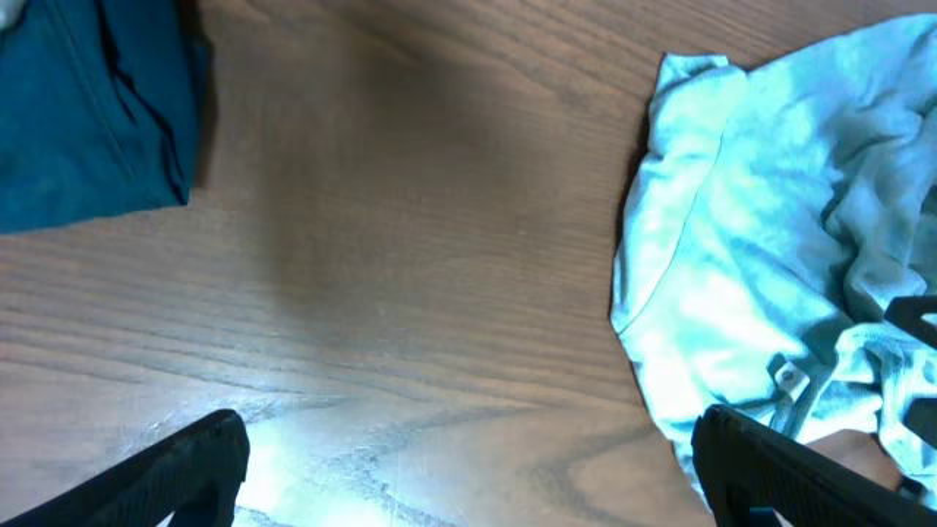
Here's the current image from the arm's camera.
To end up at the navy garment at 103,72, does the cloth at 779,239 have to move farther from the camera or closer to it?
Closer.

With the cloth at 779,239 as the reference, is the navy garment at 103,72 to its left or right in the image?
Left.

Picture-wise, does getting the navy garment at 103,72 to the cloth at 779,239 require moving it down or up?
Down.

